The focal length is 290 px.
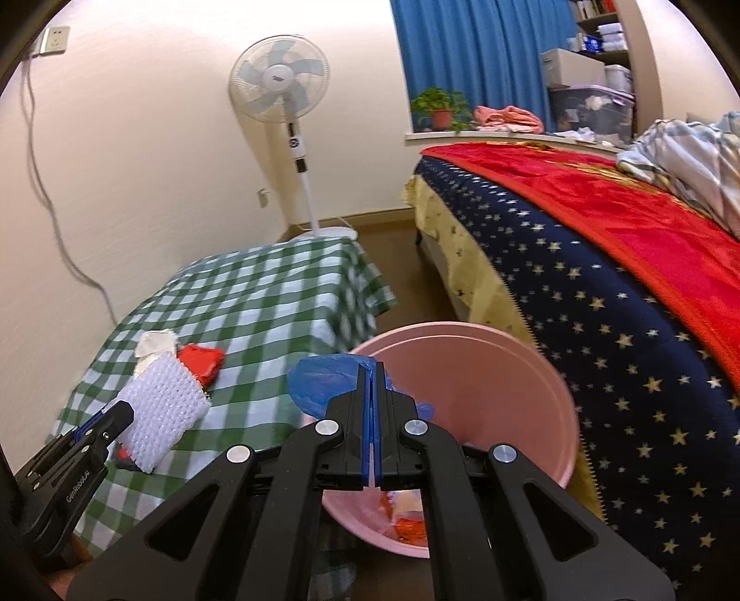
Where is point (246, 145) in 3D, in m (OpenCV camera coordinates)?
(-0.567, -0.731, 1.076)

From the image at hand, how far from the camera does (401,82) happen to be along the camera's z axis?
1.146 meters

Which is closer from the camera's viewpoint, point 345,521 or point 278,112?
point 345,521

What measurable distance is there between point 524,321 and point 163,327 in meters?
0.553

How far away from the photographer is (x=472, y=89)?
1.575 meters

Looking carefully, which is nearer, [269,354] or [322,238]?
[269,354]

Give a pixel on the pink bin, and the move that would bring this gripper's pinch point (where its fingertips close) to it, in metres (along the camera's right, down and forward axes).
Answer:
[486, 393], offset (0.144, 0.075, 0.190)

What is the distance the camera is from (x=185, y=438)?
0.220 metres

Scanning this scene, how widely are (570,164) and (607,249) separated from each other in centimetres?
51.5

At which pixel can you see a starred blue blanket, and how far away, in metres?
(601,324), 0.159 metres

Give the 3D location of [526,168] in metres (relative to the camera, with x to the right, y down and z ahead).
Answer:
(0.266, -0.230, 0.389)

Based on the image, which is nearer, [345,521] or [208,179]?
[345,521]

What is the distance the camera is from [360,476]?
64 mm

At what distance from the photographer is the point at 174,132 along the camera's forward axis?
1.904ft

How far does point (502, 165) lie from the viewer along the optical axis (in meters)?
0.421

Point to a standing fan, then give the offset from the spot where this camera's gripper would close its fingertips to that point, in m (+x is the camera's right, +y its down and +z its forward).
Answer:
[282,93], offset (-0.372, -0.937, 0.798)

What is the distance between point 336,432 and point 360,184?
155.3cm

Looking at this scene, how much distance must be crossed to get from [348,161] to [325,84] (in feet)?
1.567

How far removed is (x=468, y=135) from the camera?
1.301 m

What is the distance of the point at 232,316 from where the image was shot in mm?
388

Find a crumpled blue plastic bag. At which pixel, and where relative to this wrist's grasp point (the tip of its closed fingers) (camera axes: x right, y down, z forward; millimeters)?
(319, 379), offset (-27, 2, 11)
